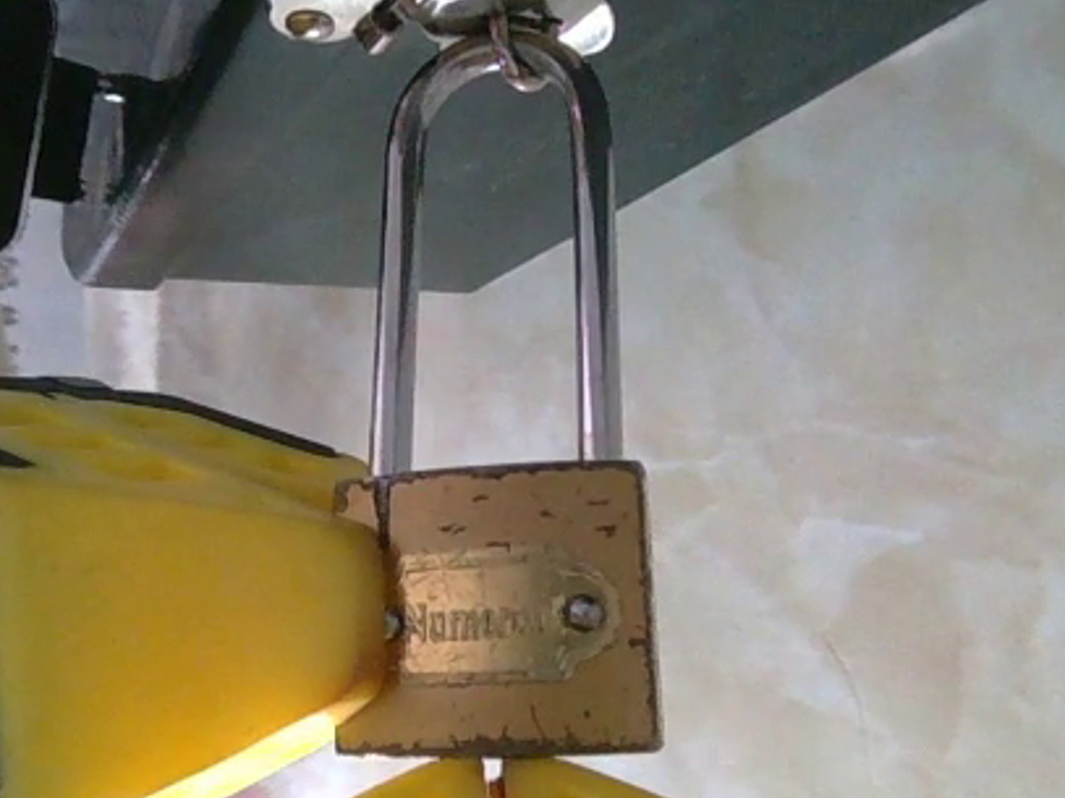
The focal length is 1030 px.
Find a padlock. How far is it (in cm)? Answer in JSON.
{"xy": [522, 563], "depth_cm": 9.1}
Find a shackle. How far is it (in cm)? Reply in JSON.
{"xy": [480, 56], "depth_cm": 10.8}
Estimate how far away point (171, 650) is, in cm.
9.1
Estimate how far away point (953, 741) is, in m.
0.13
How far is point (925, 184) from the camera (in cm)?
13.4
